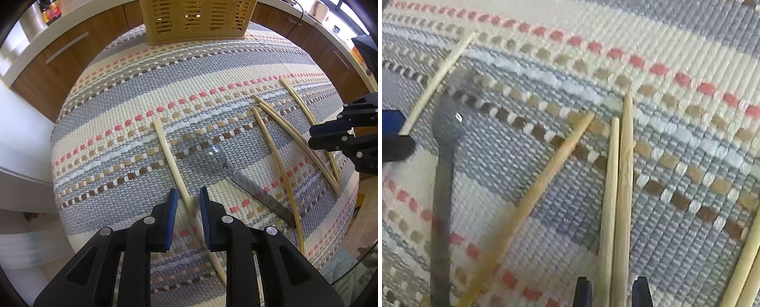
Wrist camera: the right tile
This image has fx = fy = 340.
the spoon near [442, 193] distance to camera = 0.177 m
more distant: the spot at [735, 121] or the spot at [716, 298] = The spot at [735, 121]
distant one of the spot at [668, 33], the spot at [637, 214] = The spot at [668, 33]
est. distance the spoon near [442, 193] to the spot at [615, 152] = 0.097 m
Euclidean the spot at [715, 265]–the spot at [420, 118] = 0.189 m
